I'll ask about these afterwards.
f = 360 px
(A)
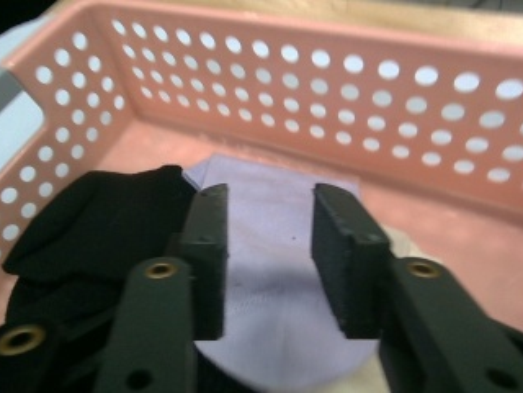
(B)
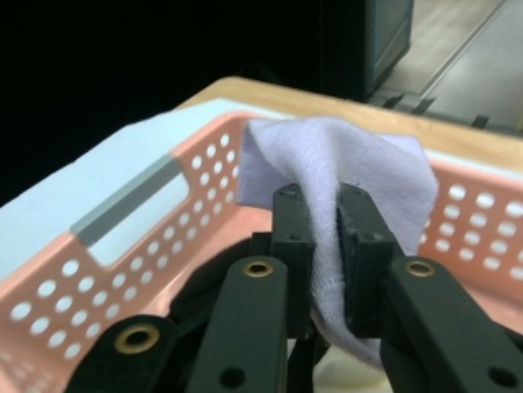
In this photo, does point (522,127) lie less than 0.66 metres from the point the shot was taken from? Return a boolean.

false

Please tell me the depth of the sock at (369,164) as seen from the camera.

0.130 metres

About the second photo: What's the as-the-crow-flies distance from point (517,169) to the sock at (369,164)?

0.269 metres

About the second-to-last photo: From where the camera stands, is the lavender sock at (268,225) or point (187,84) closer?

the lavender sock at (268,225)

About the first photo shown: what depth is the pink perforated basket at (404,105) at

0.163 metres

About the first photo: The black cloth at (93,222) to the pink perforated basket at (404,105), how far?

0.173 metres

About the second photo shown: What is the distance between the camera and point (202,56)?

1.330 metres

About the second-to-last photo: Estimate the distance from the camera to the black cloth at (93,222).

0.198 metres

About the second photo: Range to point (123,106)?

1.159 metres

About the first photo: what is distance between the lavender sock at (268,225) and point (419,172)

0.084 metres

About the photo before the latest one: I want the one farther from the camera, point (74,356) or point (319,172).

point (319,172)

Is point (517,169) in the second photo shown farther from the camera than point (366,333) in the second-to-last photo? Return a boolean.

true

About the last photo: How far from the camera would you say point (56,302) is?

0.208 metres

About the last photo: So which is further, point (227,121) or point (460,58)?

point (460,58)

